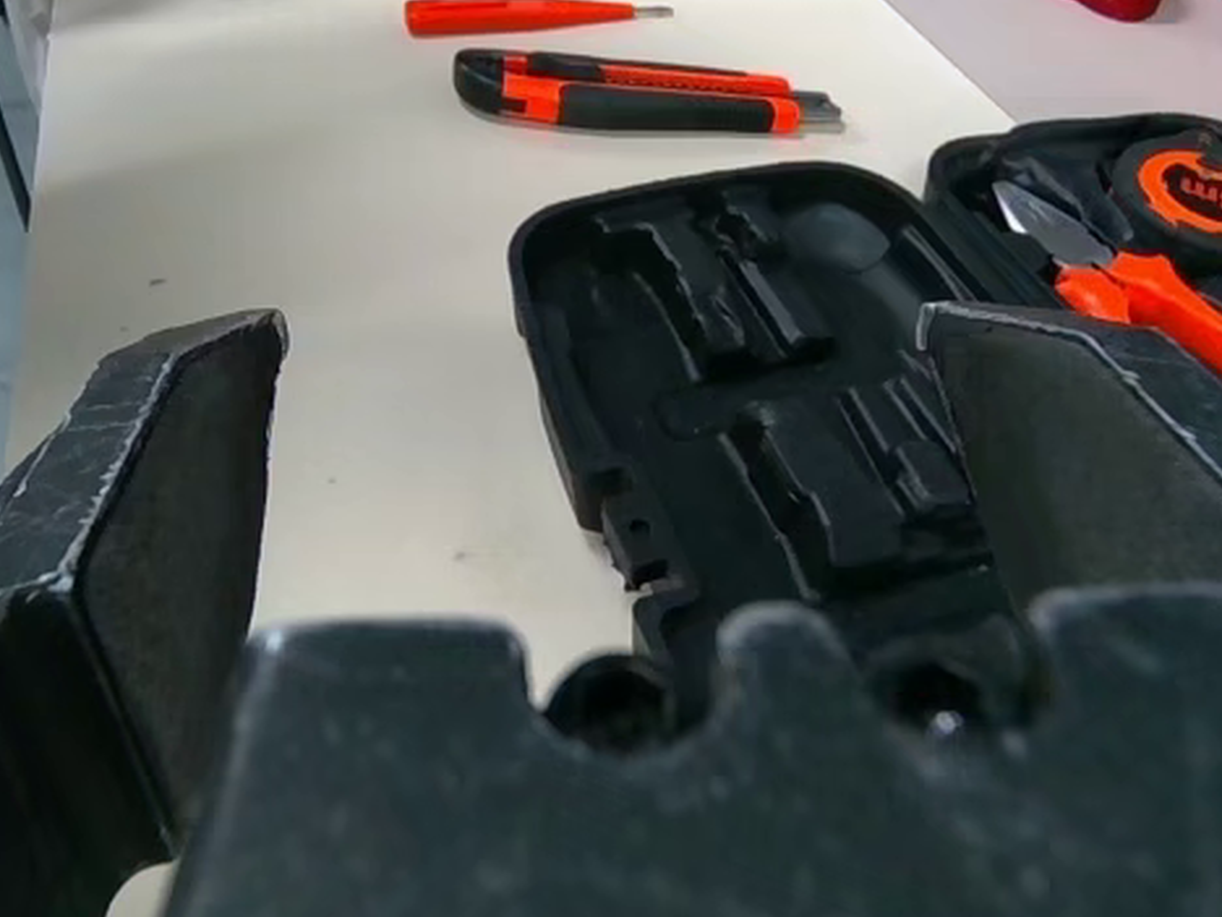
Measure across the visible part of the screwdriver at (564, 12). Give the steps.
Actual size ≈ 12.0 cm
Edges: (405, 18), (672, 9)
Size in pixels = √((672 - 405)² + (18 - 9)²) = 267 px
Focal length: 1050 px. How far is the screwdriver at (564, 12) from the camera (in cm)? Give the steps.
Depth = focal length × actual size / size in pixels = 1050 × 12.0 / 267 = 47.2 cm
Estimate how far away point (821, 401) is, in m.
0.277
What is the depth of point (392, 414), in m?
0.287
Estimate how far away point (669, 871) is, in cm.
4.0
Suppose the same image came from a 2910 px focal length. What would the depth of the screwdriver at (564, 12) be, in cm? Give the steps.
Depth = focal length × actual size / size in pixels = 2910 × 12.0 / 267 = 130.8 cm
